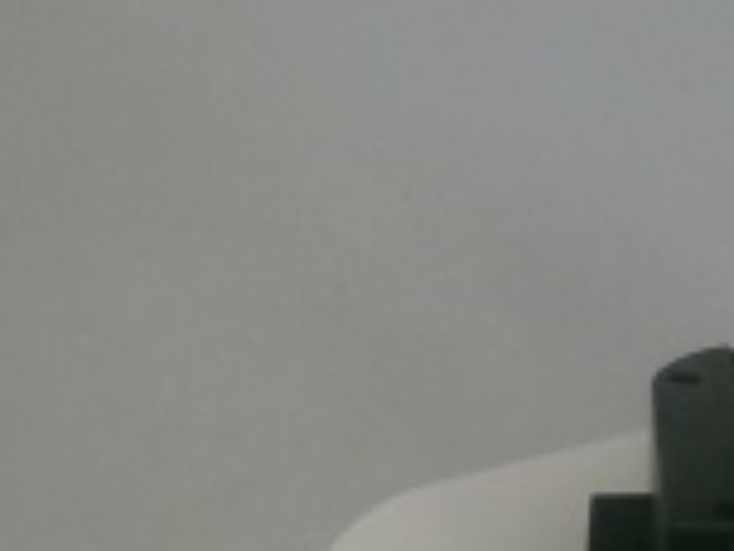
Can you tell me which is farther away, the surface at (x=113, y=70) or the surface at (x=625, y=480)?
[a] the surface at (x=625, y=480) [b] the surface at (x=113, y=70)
b

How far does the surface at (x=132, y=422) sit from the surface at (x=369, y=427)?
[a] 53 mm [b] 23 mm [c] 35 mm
c

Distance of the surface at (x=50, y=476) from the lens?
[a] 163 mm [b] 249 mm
a

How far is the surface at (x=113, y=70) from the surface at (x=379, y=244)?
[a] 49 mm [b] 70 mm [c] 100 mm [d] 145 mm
b

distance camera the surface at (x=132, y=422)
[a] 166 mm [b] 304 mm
a

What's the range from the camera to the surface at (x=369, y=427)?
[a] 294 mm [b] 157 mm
b

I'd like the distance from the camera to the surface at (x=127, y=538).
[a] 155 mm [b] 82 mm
a

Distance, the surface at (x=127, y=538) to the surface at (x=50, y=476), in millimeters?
17 mm

